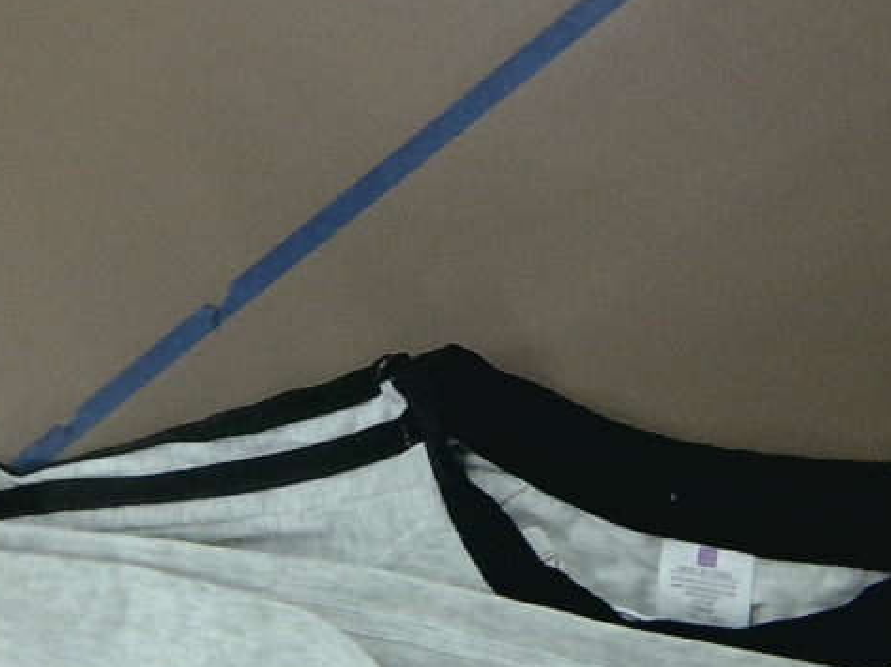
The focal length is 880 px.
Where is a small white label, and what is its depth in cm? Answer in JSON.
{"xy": [706, 573], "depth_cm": 25.1}
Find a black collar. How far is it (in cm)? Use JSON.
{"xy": [679, 480], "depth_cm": 25.6}
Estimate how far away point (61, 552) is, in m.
0.314
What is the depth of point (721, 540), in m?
0.251
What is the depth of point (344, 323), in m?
0.296
